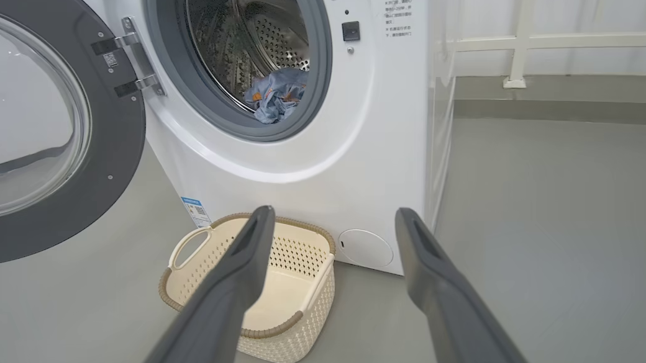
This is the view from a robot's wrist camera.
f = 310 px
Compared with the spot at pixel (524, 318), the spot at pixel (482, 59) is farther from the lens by 0.591 m.
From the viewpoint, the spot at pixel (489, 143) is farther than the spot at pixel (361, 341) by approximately 0.426 m.
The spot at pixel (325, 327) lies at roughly 0.533 m from the camera.
